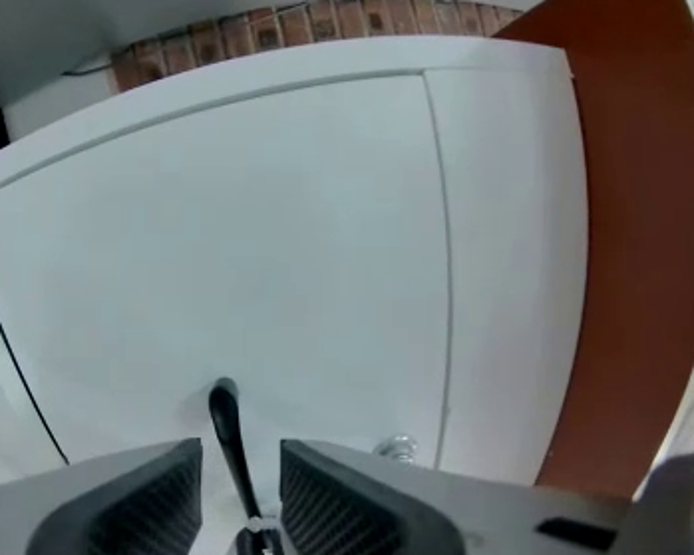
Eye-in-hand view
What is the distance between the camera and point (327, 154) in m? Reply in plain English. Somewhere near 0.094 m.
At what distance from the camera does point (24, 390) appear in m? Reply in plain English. It's 0.076 m away.
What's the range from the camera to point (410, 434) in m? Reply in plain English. Close to 0.134 m.
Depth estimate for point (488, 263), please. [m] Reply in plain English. 0.120 m.
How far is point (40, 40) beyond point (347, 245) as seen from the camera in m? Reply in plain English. I'd say 0.130 m.
